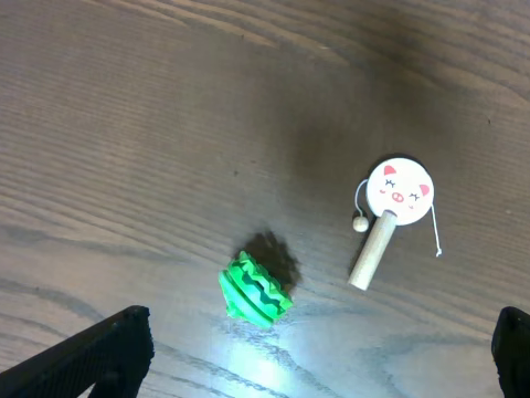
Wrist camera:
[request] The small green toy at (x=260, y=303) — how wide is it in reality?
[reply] 4.6cm
